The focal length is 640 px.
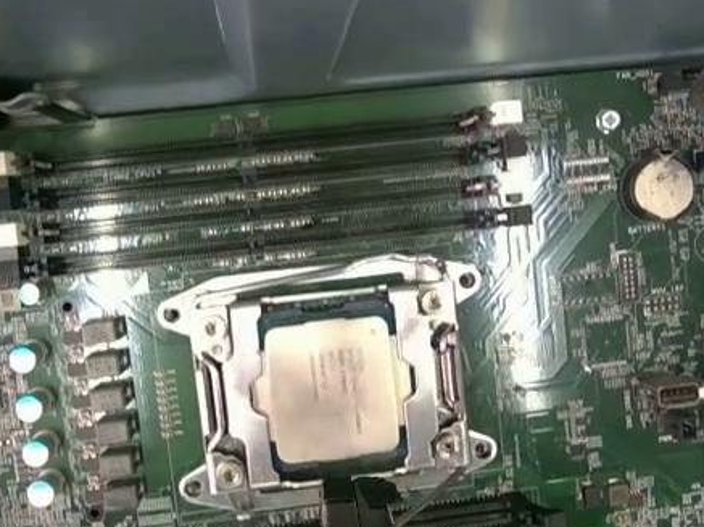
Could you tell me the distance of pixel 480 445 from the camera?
21.3 cm

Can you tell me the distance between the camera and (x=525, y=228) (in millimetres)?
210

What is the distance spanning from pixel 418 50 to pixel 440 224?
0.057m

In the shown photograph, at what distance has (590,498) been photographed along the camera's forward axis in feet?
0.710

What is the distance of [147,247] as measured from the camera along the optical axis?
0.195 meters

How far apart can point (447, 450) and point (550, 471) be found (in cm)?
3.8

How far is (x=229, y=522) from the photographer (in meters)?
0.202

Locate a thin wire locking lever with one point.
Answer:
[440,487]

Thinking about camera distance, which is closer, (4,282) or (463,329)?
(4,282)

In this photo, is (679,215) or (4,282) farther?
(679,215)

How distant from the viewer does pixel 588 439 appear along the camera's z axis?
0.217 m

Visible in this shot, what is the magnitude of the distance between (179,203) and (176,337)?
0.042 m

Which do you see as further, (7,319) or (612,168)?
(612,168)

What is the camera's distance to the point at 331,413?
7.76 inches

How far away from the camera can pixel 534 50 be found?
185 millimetres

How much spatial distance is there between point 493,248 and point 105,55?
0.129m

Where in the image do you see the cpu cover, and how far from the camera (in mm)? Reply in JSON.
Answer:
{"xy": [434, 287], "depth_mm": 203}

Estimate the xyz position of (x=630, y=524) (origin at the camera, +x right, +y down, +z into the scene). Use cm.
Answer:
(9.4, 8.8, 22.0)

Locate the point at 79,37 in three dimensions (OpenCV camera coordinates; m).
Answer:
(-0.059, -0.049, 0.134)
